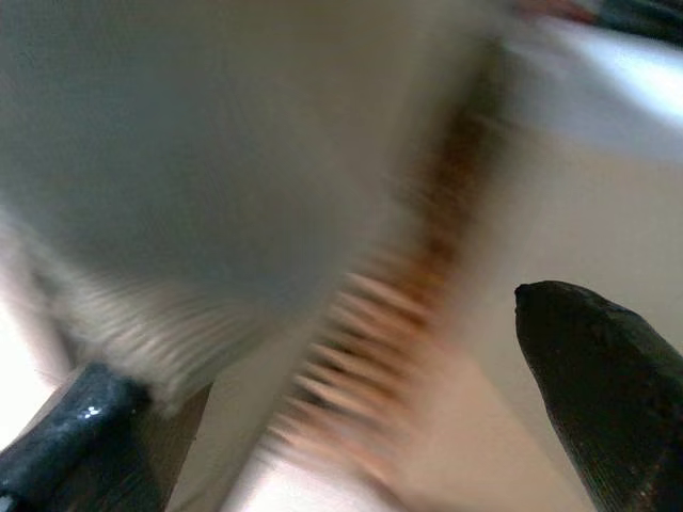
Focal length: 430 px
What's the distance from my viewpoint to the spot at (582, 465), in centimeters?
7.6 centimeters

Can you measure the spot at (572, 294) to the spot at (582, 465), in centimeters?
3.0 centimeters

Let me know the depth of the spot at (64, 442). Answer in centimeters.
5.5 centimeters

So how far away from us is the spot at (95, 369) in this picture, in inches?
2.4 inches

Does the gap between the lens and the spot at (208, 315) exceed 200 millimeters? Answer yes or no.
No

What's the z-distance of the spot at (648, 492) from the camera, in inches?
2.4 inches

